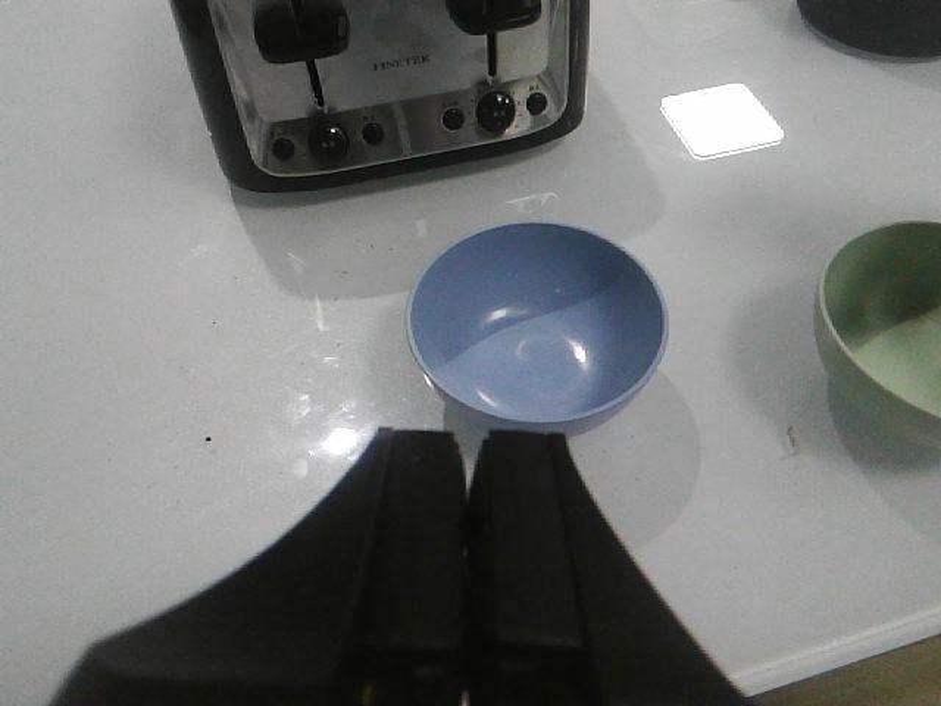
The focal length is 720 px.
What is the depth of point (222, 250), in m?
0.49
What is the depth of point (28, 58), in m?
0.65
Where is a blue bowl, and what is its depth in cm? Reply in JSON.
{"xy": [537, 325], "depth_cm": 42.9}
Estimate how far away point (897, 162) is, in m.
0.52
